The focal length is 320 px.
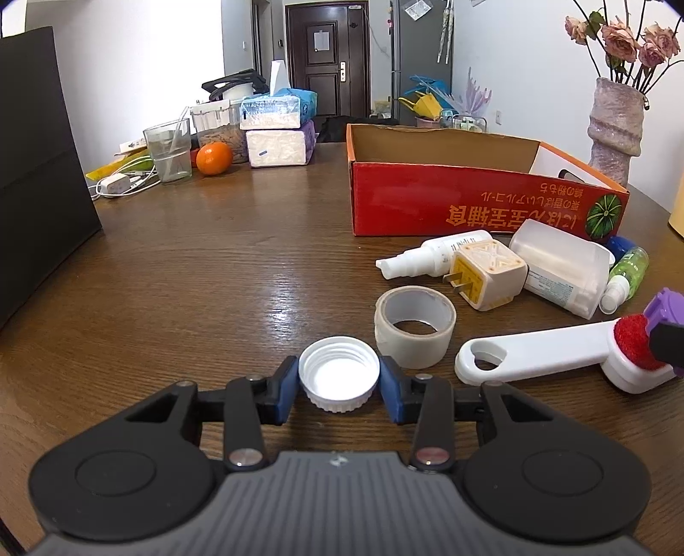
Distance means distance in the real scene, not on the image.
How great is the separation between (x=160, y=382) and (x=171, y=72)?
306.7 centimetres

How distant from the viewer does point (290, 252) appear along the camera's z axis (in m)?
0.276

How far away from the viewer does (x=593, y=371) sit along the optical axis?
15.5 cm

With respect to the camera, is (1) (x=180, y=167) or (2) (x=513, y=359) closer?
(2) (x=513, y=359)

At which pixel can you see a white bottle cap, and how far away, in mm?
(339, 372), 151 mm

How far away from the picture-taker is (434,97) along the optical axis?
2269 mm

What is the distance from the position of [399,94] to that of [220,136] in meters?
2.688

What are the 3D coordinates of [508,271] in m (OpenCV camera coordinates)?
(0.112, -0.009, 0.192)

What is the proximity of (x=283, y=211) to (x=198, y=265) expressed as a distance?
12.1 centimetres

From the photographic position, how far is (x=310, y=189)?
0.400 m

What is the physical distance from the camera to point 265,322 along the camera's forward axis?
0.207 m

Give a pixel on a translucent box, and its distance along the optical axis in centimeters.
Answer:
(560, 267), 19.2 centimeters

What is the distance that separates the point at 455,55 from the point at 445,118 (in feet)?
3.319

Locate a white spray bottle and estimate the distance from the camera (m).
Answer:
[419, 254], 0.224 m

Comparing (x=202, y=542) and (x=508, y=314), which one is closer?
(x=202, y=542)

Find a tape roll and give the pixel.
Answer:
(414, 327)

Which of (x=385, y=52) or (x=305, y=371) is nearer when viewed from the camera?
(x=305, y=371)

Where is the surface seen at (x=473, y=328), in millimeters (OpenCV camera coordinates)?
(87, 28, 195)

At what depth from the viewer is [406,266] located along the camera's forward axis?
222 millimetres

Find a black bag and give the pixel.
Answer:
(38, 149)

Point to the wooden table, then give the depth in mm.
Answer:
(213, 265), 265 mm

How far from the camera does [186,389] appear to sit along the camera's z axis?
0.287 ft

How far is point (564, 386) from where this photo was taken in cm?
15.0
